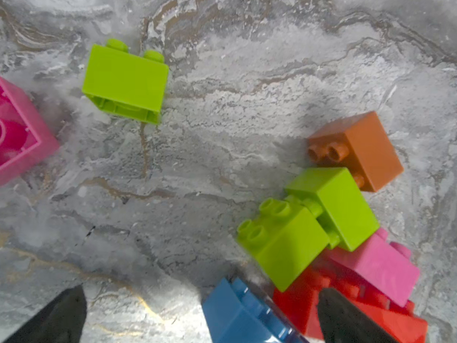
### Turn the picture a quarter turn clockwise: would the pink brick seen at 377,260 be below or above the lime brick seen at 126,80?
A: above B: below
B

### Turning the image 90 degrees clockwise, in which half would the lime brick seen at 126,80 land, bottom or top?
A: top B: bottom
A

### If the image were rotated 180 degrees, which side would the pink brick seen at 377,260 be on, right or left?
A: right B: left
B

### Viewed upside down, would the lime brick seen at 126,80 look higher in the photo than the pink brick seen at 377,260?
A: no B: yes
A

